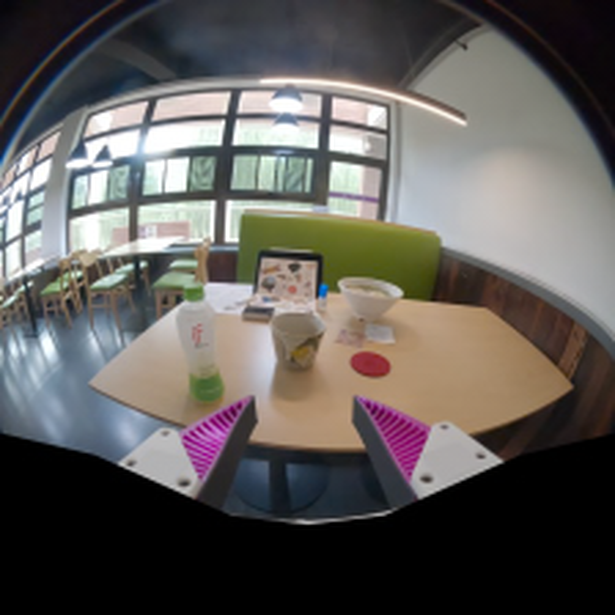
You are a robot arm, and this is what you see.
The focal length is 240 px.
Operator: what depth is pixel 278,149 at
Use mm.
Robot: ~2772 millimeters
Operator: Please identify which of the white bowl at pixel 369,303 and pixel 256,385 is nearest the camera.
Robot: pixel 256,385
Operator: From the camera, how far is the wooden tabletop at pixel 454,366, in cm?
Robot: ~48.9 centimeters
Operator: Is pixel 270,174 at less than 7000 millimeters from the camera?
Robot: yep
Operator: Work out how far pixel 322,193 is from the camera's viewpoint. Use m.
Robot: ~3.070 meters
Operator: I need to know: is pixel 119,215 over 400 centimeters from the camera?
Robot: nope
